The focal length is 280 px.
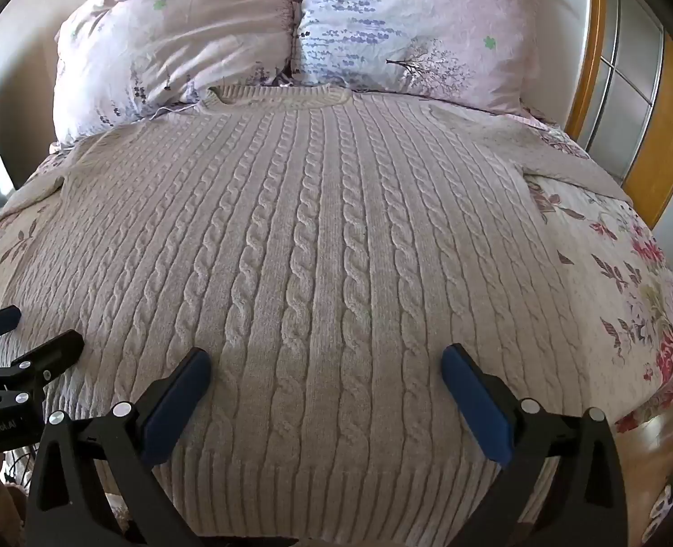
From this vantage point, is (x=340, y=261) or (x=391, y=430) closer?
(x=391, y=430)

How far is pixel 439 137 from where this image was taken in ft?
0.825

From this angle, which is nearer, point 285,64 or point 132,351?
point 132,351

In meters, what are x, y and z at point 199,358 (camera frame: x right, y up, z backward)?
(-0.054, -0.034, -0.098)

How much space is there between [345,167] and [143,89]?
390mm

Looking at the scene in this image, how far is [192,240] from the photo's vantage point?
150 millimetres

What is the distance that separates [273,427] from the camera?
0.094 metres

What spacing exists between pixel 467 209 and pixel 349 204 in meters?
0.083

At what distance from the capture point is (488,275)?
14.0 centimetres

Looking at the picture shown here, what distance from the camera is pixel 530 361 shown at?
0.355 feet

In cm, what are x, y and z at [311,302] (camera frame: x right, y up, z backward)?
(-1.2, -1.4, -12.7)

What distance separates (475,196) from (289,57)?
1.243ft

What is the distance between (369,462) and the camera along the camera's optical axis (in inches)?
3.42

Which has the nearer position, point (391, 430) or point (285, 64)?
point (391, 430)

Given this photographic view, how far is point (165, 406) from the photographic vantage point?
6.7cm

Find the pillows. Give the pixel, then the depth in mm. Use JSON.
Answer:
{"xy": [282, 35], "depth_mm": 312}

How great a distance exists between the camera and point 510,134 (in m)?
0.276

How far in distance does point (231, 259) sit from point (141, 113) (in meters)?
0.430
